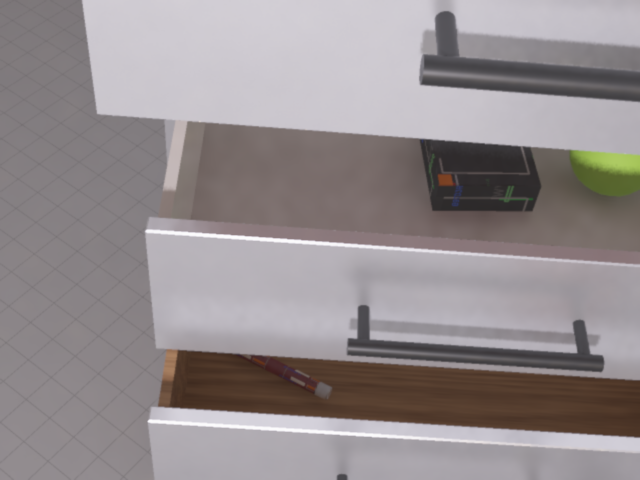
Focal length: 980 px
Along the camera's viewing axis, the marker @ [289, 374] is 32 inches out.
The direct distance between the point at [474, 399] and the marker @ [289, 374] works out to 6 inches.
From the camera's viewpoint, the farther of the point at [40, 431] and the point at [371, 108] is the point at [40, 431].
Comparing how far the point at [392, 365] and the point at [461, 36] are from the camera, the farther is the point at [392, 365].
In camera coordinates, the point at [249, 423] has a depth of 26 inches.
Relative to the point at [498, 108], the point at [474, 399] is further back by 17 inches.
